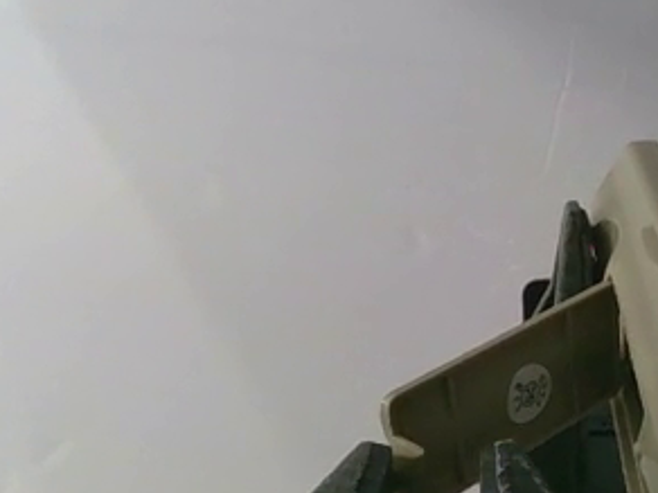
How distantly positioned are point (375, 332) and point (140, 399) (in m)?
0.18

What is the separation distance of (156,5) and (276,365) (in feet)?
0.91

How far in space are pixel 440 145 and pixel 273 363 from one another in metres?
0.20

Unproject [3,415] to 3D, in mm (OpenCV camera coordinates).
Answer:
(-237, 127, 758)

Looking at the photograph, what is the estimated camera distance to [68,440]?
747 millimetres

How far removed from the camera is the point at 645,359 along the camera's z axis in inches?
5.79

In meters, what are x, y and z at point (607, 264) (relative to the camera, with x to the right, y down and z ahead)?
(0.057, 0.004, 0.196)

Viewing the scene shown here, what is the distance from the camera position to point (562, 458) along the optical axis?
219 mm

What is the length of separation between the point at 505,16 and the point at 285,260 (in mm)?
238

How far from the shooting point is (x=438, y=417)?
17.9 centimetres

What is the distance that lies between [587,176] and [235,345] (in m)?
0.28

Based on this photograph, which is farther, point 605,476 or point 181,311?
point 181,311

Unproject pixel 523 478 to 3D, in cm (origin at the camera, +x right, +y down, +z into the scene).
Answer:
(2.4, 2.9, 11.9)

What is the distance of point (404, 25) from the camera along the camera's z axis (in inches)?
28.66

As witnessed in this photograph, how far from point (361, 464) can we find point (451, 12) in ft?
2.06

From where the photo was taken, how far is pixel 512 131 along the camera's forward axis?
0.71 meters

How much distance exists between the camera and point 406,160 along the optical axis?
719 mm

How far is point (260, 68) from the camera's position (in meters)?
0.74

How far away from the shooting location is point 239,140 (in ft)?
2.44
